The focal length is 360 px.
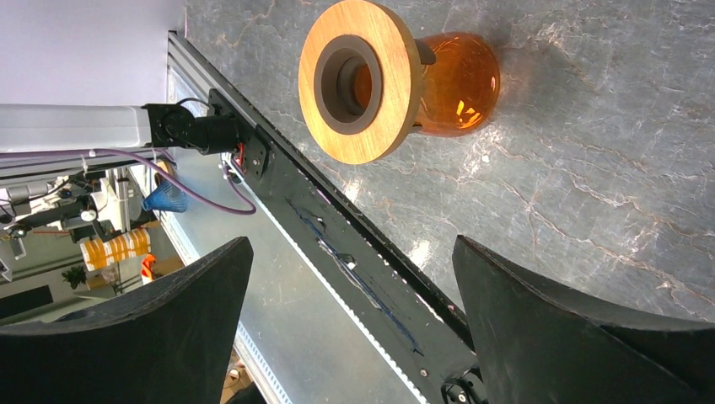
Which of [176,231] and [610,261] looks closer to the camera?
[610,261]

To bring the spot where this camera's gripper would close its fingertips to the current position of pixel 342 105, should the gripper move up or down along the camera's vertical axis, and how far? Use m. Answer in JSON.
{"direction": "up", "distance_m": 0.085}

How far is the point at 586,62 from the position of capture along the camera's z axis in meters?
0.256

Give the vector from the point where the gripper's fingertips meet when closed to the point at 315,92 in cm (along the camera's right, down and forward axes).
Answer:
(-2.6, -9.4, 10.1)

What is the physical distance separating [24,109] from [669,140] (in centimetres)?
62.1

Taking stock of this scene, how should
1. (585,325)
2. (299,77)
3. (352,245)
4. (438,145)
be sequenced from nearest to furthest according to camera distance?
(585,325) → (299,77) → (438,145) → (352,245)

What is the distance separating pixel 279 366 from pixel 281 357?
0.029 m

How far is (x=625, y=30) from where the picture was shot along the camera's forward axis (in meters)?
0.237

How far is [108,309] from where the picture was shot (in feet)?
0.259

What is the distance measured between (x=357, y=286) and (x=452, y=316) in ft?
0.453

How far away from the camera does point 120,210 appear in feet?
4.535

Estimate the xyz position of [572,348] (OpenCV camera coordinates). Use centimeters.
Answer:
(4.1, 2.8, 6.9)

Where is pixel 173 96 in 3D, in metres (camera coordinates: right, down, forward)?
(-0.405, -0.237, 0.800)

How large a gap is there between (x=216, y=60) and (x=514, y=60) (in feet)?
1.724

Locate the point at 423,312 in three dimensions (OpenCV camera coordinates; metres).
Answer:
(0.078, 0.128, 0.422)

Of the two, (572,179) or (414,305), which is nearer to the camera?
(572,179)

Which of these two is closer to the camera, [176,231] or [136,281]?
[176,231]

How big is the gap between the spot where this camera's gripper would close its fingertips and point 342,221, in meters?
0.340

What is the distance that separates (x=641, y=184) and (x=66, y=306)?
21.624 ft

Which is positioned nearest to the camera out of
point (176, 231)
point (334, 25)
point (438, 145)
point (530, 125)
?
point (334, 25)

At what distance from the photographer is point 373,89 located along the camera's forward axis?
21.6 cm

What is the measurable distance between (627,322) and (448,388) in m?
0.400

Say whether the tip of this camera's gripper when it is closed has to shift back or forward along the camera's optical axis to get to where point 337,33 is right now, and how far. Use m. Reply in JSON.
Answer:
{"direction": "forward", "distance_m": 0.077}

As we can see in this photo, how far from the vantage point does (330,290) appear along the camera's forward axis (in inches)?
21.39

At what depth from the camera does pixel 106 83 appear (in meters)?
0.738

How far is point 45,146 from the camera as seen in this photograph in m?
0.437

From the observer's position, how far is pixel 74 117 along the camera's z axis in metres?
0.451
